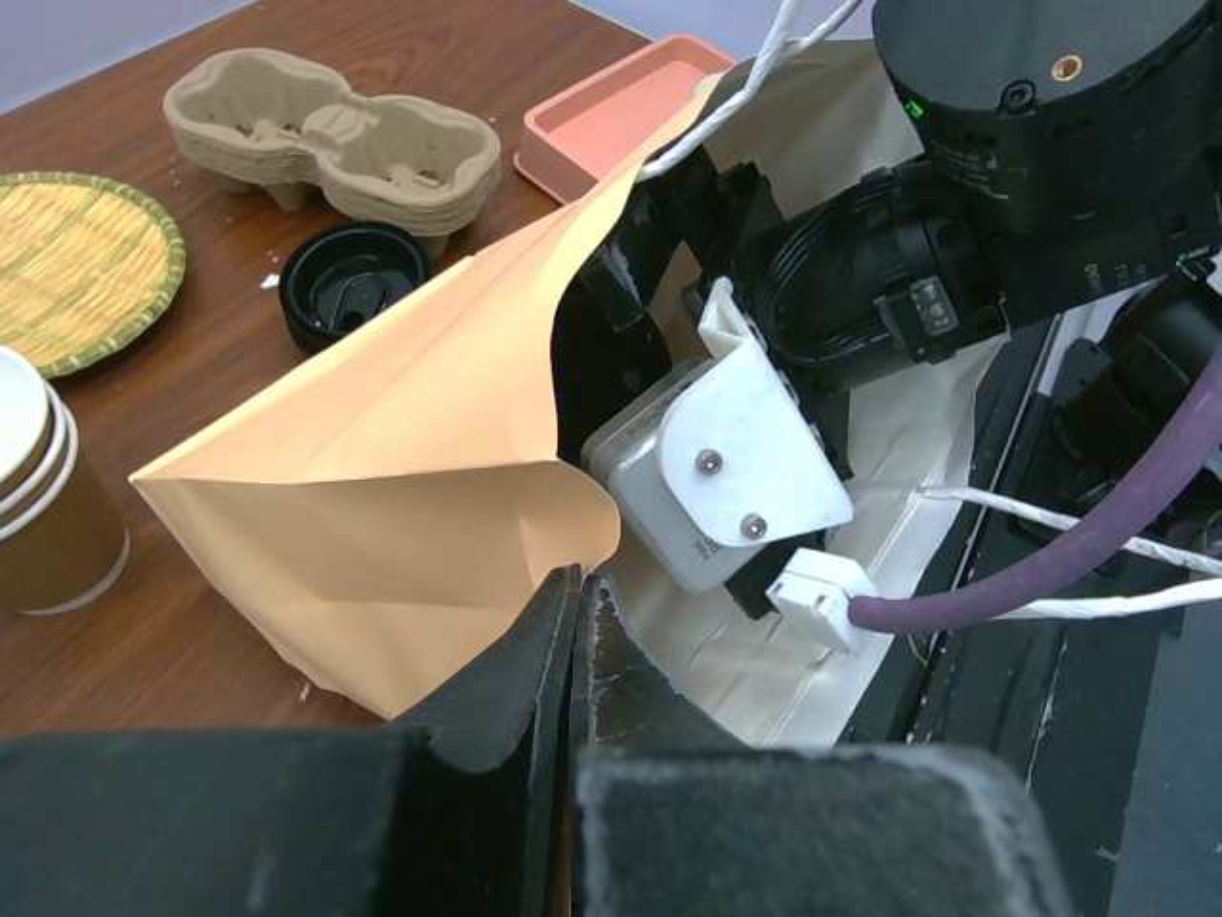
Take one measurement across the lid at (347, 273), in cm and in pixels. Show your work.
Actual span: about 8.9 cm
Endpoints: (284, 316), (408, 234)
Span in pixels = sqrt((408 - 284)^2 + (316 - 234)^2) = 149 px
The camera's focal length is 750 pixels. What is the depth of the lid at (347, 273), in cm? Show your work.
Depth = focal length * actual span / span in pixels = 750 * 8.9 / 149 = 44.8 cm
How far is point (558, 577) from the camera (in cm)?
13.7
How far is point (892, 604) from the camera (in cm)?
15.0
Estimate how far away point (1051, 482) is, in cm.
49.2
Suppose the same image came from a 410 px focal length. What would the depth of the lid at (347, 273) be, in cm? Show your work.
Depth = focal length * actual span / span in pixels = 410 * 8.9 / 149 = 24.5 cm
